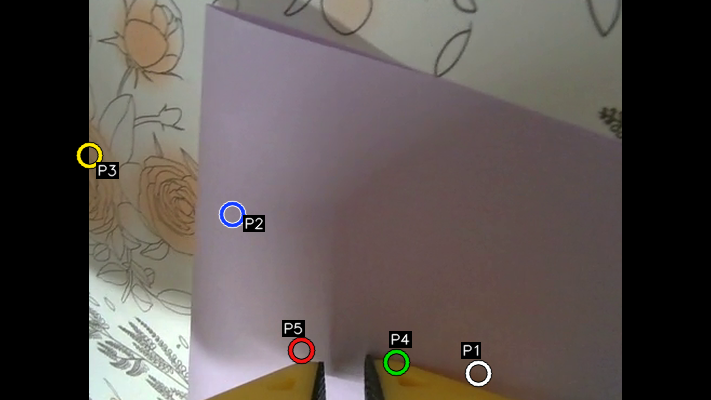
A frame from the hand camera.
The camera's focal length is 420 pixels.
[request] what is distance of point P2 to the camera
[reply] 9.3 centimeters
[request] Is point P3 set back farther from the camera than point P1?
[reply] yes
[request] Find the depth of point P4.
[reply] 8.4 centimeters
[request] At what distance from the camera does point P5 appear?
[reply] 9.7 centimeters
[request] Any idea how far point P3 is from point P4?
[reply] 9.8 centimeters
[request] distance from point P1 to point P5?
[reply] 4.1 centimeters
